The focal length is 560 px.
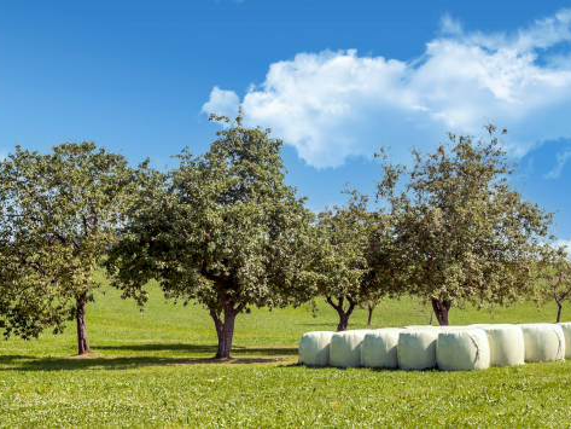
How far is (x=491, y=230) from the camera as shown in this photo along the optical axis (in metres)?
44.9

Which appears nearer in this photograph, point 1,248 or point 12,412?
point 12,412

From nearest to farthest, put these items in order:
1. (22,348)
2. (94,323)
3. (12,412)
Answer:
(12,412) < (22,348) < (94,323)

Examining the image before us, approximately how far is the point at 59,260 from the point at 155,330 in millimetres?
34566

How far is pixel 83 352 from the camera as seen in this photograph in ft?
134

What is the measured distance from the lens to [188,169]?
117 feet

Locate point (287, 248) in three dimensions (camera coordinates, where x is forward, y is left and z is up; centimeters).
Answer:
(3616, -15, -217)

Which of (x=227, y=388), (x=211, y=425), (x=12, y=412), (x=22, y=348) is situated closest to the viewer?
(x=211, y=425)

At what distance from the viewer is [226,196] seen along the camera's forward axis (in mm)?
37105

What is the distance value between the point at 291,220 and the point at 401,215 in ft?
43.3

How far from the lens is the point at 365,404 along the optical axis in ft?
52.8

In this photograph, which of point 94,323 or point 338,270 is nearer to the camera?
point 338,270

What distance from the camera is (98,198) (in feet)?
130

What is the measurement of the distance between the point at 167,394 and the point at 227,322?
1965 cm

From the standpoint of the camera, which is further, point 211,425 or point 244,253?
point 244,253

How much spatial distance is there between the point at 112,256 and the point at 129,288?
2.81 metres

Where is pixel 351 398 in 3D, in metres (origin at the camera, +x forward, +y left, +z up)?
(17.22, -2.02, -5.60)

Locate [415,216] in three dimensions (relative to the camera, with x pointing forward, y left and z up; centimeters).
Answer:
(4521, -1042, -19)

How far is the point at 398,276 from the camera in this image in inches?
1793

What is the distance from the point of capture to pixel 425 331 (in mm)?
24791

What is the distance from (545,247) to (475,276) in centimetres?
758

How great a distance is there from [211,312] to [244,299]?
5910mm

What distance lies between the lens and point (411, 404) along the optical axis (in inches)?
625
